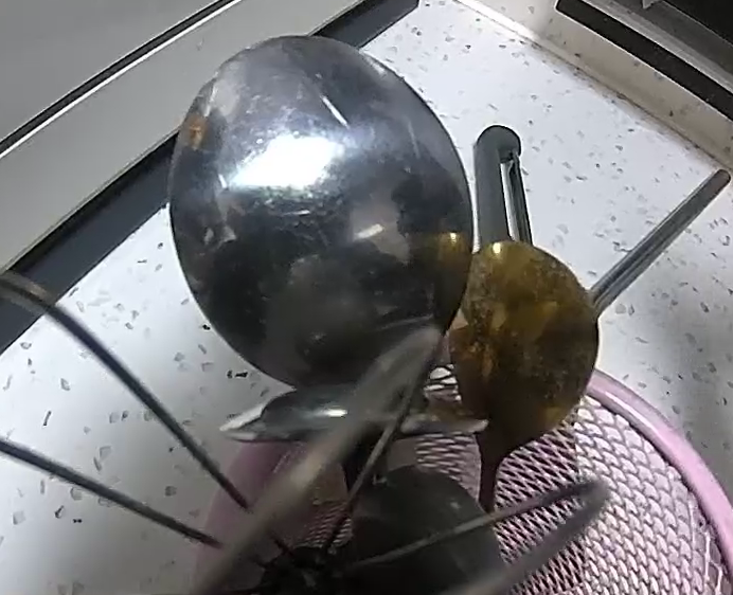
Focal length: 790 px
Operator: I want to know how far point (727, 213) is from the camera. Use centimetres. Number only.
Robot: 33.2
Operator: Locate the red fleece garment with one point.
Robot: no red fleece garment visible
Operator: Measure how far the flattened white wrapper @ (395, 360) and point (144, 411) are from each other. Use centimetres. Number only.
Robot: not visible
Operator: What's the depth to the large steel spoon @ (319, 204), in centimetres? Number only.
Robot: 9.7
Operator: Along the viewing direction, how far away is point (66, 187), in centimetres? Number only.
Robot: 20.7
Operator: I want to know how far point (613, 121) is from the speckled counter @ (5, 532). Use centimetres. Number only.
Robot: 30.1
